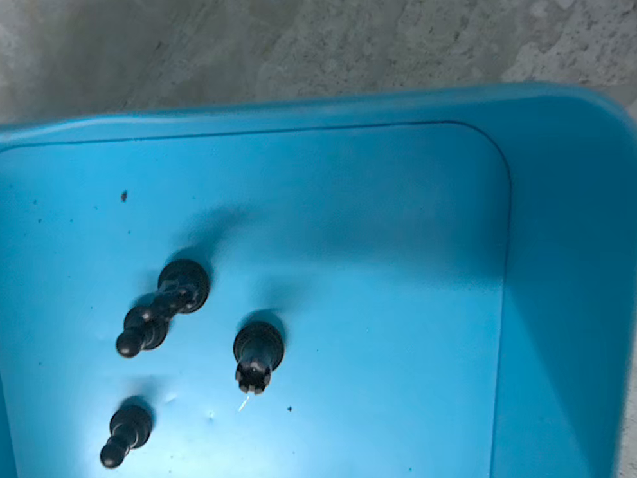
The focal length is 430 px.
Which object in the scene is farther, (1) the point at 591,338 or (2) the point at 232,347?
(2) the point at 232,347

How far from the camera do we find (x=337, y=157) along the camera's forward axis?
0.146 m

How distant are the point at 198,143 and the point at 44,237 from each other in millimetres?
64

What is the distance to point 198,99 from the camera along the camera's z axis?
145 mm

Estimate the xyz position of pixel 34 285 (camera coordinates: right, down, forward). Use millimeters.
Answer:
(-103, 15, 142)

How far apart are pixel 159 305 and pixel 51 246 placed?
0.173 feet

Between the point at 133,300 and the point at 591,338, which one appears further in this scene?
the point at 133,300

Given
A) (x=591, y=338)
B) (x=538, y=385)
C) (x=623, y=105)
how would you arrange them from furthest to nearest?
(x=623, y=105) > (x=538, y=385) > (x=591, y=338)

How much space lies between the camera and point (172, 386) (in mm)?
150

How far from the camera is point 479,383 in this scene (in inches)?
6.20

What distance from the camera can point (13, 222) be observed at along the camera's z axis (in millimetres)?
140

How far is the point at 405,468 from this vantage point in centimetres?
15.9

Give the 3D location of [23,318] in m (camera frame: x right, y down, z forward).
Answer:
(-0.109, 0.027, 0.143)

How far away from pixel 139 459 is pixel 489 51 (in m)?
0.178

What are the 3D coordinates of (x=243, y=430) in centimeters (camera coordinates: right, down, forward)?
(-2.8, 6.7, 15.4)

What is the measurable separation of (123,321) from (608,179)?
139 millimetres

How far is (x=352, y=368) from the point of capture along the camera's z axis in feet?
0.505

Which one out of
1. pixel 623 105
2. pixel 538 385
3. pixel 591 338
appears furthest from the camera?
pixel 623 105

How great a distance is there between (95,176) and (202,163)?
37 millimetres

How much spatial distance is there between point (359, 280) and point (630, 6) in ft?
0.350

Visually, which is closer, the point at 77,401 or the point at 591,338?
the point at 591,338

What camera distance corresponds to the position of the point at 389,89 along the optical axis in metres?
0.149

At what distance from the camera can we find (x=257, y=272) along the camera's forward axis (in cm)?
14.8
